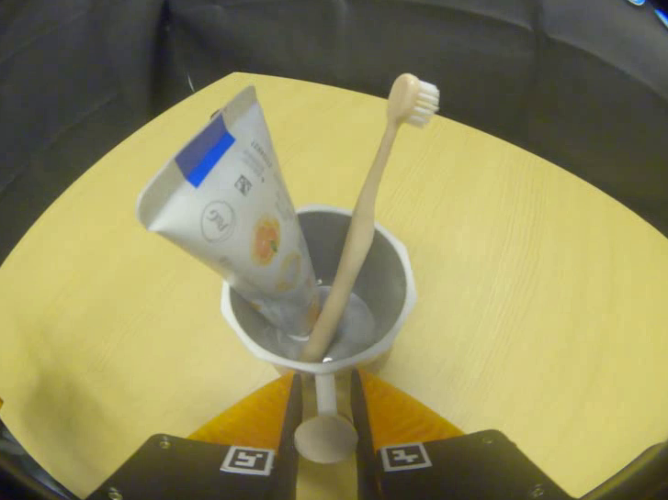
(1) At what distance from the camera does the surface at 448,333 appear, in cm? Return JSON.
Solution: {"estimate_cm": 20.3}
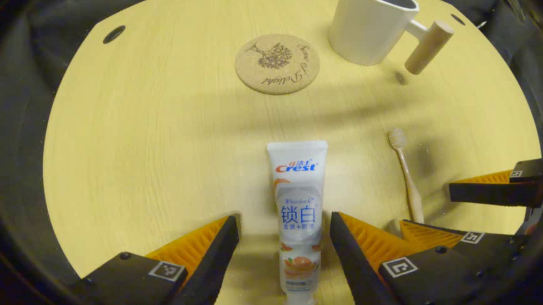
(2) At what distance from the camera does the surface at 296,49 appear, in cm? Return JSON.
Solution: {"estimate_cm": 20.3}
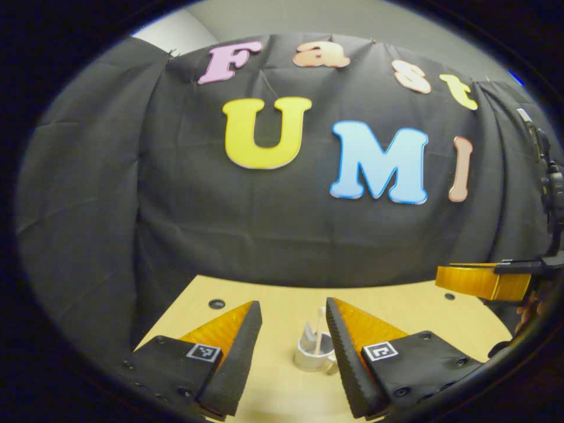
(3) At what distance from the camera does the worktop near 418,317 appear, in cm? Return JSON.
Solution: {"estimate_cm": 39.9}
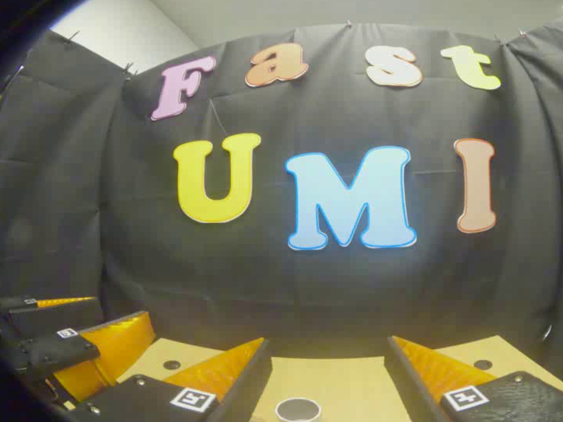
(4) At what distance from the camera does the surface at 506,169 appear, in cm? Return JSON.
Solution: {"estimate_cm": 53.8}
